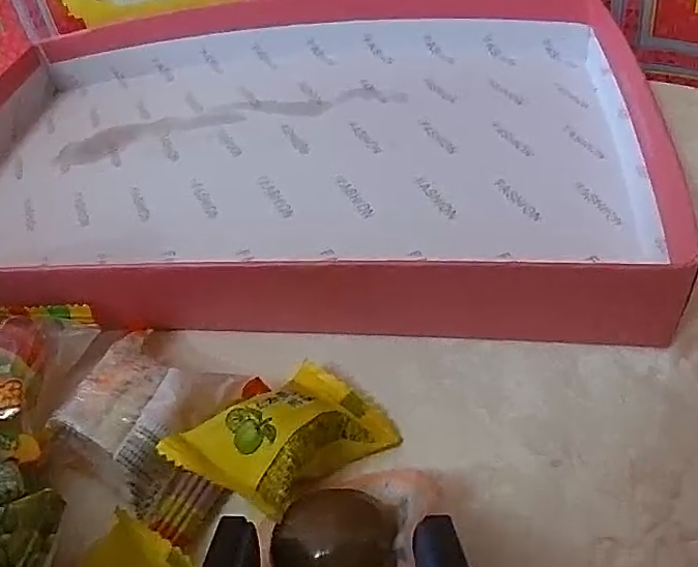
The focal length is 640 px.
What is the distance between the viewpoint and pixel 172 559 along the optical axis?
12.1 cm

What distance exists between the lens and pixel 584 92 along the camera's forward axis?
243mm

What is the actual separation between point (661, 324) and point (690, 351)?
0.054ft

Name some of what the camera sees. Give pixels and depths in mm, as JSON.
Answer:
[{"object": "yellow packet", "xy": [281, 448], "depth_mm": 130}, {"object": "dark round snack", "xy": [331, 551], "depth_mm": 112}, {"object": "shallow pink box", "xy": [275, 302], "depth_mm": 163}]

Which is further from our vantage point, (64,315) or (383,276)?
(64,315)

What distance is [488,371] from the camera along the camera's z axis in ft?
0.520

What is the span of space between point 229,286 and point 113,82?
0.668ft

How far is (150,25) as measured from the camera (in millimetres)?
289

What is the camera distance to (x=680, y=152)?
0.216 meters

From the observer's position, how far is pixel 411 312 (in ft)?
0.525

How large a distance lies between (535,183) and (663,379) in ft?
0.270

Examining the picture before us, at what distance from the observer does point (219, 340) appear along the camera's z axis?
175 mm

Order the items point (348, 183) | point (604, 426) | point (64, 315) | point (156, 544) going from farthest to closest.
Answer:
point (348, 183)
point (64, 315)
point (604, 426)
point (156, 544)

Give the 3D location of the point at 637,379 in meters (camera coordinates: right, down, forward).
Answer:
(0.075, 0.023, 0.151)

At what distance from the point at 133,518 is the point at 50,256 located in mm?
125

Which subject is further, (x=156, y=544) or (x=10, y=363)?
(x=10, y=363)

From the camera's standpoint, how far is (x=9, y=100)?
0.919 feet

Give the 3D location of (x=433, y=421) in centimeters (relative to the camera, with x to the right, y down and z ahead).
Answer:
(2.1, 3.3, 15.1)
